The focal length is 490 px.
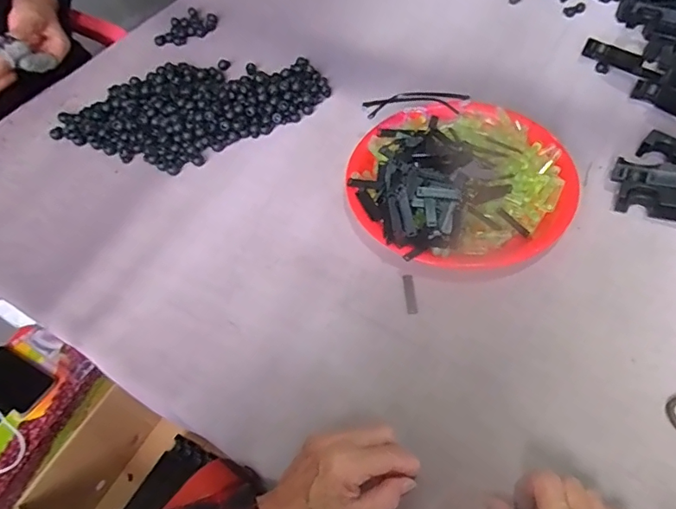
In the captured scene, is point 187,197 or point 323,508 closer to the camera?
point 323,508

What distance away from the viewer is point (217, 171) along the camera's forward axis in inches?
25.87

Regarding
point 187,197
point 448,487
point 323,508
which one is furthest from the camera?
point 187,197

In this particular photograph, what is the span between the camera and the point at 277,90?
2.325ft

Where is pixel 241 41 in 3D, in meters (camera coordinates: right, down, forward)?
(-0.164, -0.368, 0.877)

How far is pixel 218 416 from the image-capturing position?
1.446 ft

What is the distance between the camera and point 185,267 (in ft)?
1.835

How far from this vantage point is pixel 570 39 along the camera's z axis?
0.750 metres

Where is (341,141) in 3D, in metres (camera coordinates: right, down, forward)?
(0.006, -0.145, 0.641)

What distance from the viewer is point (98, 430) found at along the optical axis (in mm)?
848

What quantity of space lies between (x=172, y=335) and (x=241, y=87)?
14.79 inches

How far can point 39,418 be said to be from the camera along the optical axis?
903 millimetres

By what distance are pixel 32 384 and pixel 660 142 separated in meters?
1.086

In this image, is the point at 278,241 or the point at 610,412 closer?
the point at 610,412

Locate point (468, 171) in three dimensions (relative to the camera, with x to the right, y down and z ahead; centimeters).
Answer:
(14.5, -9.0, 52.9)

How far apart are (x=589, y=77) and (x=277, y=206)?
487mm

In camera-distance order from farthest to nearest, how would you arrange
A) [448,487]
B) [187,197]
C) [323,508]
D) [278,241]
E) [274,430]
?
[187,197], [278,241], [274,430], [448,487], [323,508]

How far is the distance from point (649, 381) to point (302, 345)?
32.7 centimetres

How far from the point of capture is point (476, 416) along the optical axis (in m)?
0.422

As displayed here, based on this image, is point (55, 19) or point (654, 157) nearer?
point (654, 157)

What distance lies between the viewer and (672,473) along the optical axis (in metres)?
0.369

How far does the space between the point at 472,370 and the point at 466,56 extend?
50.8 cm

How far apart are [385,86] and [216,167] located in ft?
0.890
